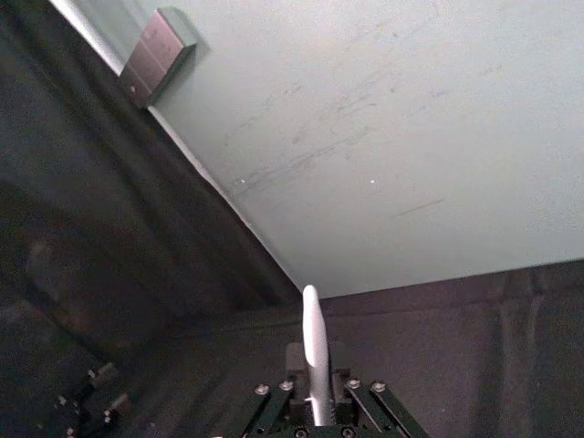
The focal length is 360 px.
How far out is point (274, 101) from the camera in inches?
29.56

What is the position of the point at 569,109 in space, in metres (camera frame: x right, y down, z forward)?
(0.403, -0.159, 0.516)

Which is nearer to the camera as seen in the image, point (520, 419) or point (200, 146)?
point (520, 419)

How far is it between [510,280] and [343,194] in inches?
18.89

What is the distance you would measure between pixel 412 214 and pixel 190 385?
529 millimetres

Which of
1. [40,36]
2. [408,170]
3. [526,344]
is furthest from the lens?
[40,36]

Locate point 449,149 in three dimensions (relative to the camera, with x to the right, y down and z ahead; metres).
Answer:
(0.279, -0.124, 0.632)

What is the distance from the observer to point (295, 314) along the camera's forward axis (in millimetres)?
556

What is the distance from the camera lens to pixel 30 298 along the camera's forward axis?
809mm

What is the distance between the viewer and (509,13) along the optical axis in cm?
48.5

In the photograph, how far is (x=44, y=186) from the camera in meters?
0.841

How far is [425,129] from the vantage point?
0.631 metres

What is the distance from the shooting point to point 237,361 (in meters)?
0.549

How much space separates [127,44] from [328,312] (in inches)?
31.26

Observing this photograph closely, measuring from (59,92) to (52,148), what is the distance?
0.457 feet

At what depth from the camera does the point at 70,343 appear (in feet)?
2.767

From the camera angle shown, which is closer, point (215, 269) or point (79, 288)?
point (79, 288)

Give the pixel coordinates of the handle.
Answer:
[313, 351]
